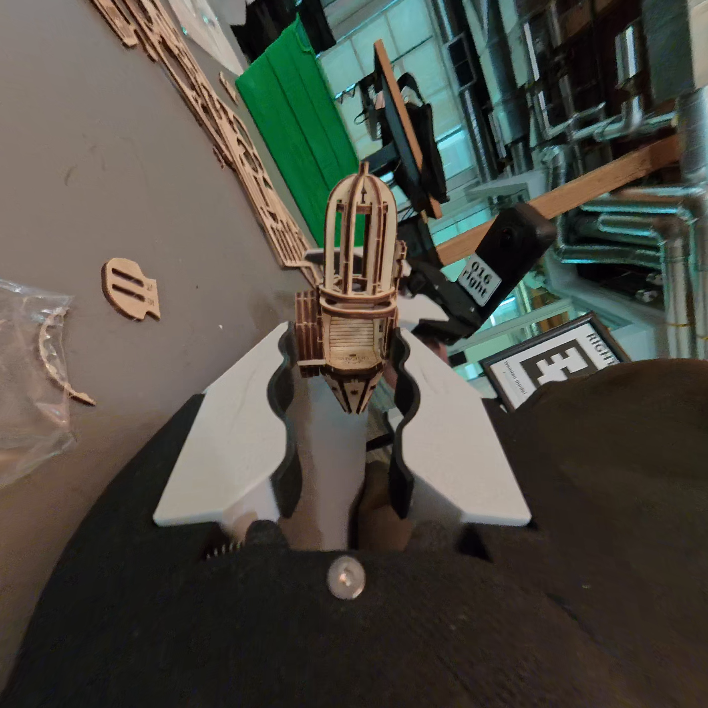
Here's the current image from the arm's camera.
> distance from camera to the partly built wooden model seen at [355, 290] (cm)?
Approximately 14.1 cm.
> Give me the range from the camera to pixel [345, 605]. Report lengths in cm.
I'd say 4.7 cm.
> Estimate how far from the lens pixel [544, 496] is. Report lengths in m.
0.066 m from the camera.
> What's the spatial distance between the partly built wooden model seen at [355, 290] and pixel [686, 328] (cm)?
I'd say 330.0 cm.
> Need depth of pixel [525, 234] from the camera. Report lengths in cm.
Around 24.0 cm.
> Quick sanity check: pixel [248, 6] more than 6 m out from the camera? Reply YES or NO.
NO
